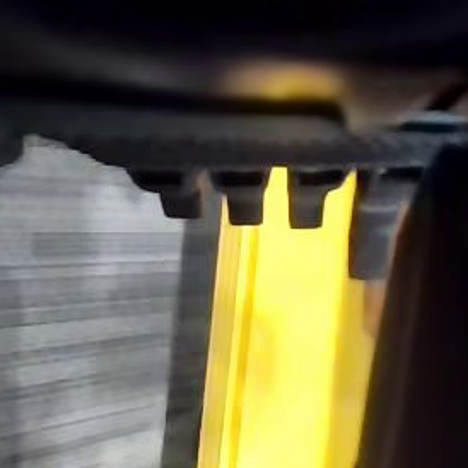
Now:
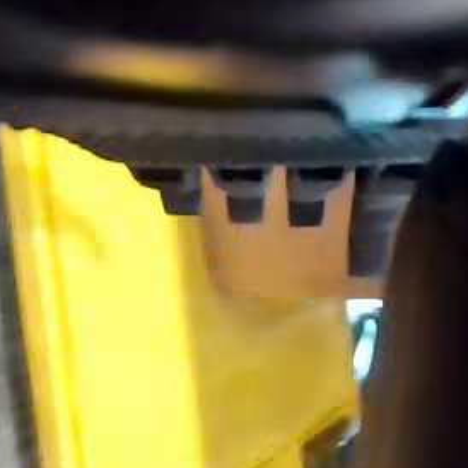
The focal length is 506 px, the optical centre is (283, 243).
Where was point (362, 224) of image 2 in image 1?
on the gripper
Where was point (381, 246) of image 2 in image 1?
on the gripper
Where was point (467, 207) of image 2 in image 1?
on the gripper
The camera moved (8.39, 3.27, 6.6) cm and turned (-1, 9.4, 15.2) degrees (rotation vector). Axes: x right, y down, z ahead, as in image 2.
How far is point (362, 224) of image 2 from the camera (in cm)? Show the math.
Same point in image 1: it moves with the camera, so can't triangulate
Depth by eye ≈ 14.5 cm
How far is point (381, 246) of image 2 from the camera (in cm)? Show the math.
Same point in image 1: it moves with the camera, so can't triangulate
Depth by eye ≈ 14.7 cm
